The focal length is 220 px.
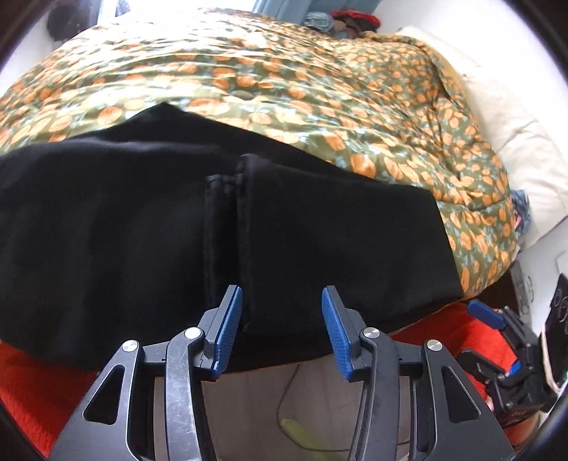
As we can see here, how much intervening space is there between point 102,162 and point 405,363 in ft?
0.799

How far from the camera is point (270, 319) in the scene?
0.456 ft

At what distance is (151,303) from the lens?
119mm

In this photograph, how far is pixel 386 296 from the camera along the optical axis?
19.2cm

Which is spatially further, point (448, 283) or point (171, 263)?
point (448, 283)

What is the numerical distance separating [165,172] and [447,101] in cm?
105.7

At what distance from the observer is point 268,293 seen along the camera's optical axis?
14.4cm

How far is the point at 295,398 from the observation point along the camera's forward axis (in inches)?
20.48

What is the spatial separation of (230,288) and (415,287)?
0.202 meters

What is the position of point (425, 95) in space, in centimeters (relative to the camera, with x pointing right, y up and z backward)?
(64.7, 62.5, -67.9)

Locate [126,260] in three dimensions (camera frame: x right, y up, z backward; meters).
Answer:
(-0.105, -0.018, -0.121)

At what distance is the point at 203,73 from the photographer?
0.301m

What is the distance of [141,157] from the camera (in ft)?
0.501

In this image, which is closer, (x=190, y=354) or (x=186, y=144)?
(x=190, y=354)

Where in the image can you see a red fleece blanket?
(444, 329)

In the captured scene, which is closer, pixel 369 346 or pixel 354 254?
pixel 369 346

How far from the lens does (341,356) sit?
0.238 ft

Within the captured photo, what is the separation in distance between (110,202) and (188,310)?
10.2cm
